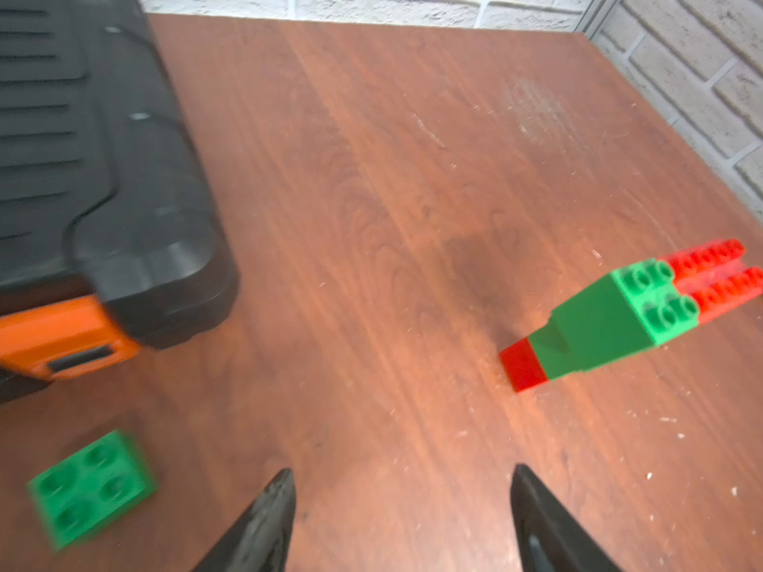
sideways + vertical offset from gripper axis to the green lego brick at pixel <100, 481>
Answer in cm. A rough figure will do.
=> To center the green lego brick at pixel <100, 481> on the tool axis, the gripper moves 14 cm to the left and 5 cm down.
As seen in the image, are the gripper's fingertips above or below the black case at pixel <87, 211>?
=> In the image, the gripper's fingertips are below the black case at pixel <87, 211>.
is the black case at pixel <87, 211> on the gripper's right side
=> nope
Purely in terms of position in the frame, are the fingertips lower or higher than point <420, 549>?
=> The fingertips are higher in the frame.
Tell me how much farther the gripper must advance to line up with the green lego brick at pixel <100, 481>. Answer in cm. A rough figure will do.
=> The green lego brick at pixel <100, 481>: 3 cm.
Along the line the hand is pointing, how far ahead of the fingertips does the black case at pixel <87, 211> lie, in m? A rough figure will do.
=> Estimated 0.08 m.
